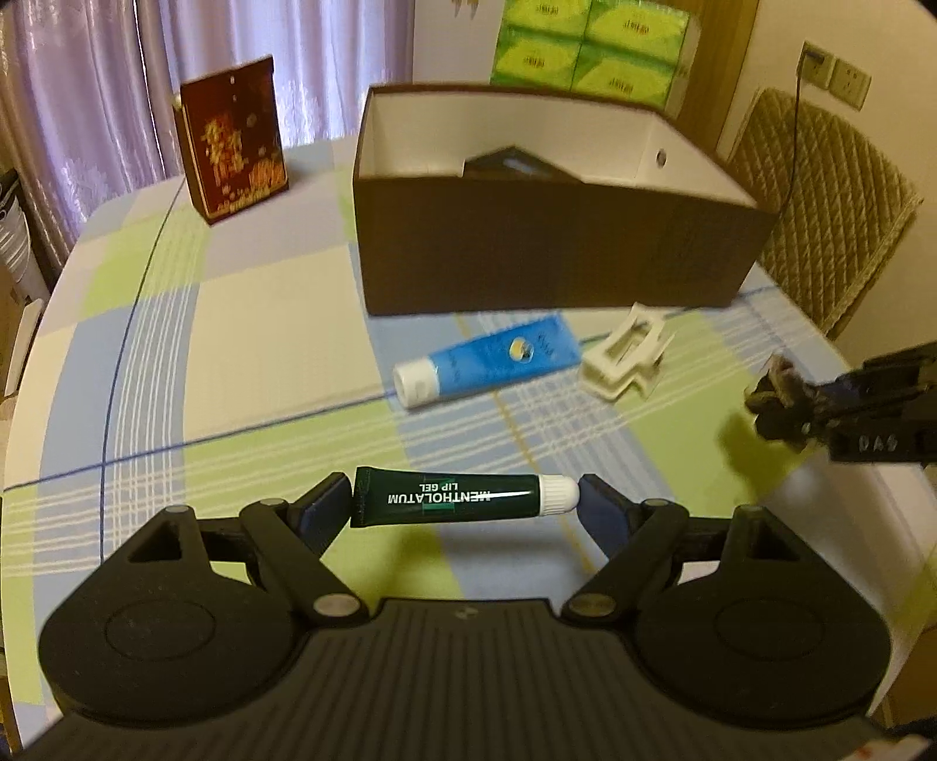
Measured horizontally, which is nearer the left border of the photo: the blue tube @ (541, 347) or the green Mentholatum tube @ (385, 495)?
The green Mentholatum tube
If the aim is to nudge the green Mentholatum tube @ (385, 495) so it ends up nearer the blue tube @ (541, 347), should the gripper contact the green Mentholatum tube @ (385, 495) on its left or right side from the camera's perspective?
Left
